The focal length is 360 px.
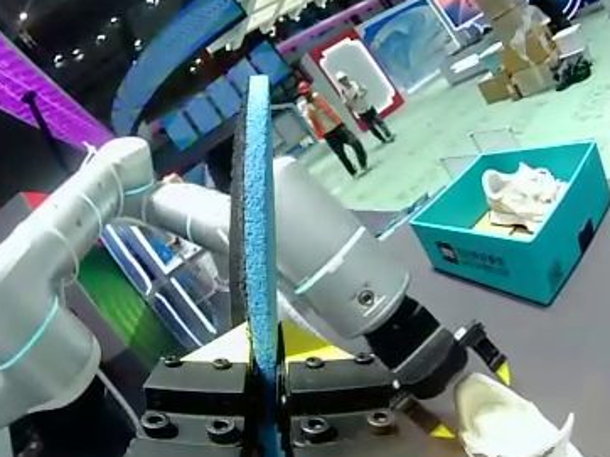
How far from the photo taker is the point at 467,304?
65.4 centimetres

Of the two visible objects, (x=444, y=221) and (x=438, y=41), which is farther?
(x=438, y=41)

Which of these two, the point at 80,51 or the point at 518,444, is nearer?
the point at 518,444

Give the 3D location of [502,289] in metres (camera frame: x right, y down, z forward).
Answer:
(0.379, 0.122, 0.602)

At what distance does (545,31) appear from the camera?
10.212ft

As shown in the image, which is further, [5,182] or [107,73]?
[107,73]

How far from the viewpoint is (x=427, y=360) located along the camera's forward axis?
305mm

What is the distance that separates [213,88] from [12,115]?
15.444ft

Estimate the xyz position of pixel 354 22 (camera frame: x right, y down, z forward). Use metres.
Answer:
(1.271, -4.744, 7.305)

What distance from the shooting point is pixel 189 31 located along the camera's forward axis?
644.5 centimetres

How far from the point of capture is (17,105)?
5526mm

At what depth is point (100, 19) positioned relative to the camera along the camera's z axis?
539.9cm

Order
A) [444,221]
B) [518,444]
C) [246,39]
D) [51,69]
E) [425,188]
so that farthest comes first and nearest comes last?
[246,39]
[51,69]
[425,188]
[444,221]
[518,444]

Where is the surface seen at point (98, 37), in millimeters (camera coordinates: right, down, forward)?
(-4299, -3970, 5812)

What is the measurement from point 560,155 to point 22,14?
7269 mm

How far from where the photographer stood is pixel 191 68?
7.003 metres

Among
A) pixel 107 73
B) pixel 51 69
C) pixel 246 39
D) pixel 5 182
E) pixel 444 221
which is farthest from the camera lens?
pixel 246 39

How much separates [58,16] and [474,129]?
7.230 meters

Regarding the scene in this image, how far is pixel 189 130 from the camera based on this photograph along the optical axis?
23.487 feet

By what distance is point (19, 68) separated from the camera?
483.3cm

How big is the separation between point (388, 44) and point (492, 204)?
7.570 meters

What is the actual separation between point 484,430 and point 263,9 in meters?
8.686

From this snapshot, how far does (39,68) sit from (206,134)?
406.0 cm
